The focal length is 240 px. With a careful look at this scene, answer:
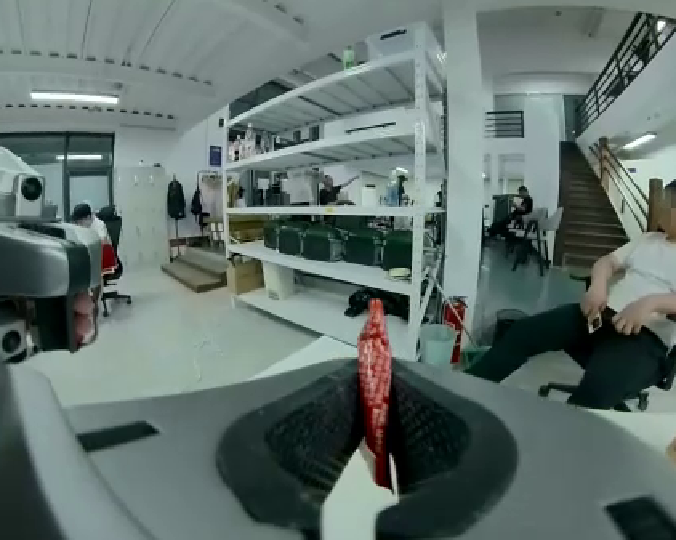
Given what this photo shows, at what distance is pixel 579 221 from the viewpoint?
8.791 feet

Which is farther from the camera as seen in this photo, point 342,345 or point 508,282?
point 508,282

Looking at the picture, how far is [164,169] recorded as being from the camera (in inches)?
157.83

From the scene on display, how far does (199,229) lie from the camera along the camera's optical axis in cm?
500.2

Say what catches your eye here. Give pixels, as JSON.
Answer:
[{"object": "tea bag", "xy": [375, 374]}]

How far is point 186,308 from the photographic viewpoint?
8.559ft

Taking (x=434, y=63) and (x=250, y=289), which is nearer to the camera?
(x=434, y=63)

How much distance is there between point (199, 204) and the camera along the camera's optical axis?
476.6cm

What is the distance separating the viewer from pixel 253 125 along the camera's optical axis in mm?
2106

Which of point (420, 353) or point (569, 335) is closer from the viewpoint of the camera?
point (569, 335)

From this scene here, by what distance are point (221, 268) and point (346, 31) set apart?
3370mm

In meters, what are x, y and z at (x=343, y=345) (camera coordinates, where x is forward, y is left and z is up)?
(0.488, -0.009, -0.153)

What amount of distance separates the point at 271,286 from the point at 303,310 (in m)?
0.400

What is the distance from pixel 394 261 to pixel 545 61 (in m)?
7.407

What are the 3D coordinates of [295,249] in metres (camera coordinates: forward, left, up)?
(1.945, 0.343, 0.164)

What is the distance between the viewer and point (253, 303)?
2294 millimetres

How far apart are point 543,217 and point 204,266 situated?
508.8cm

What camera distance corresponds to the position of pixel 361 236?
163.9cm
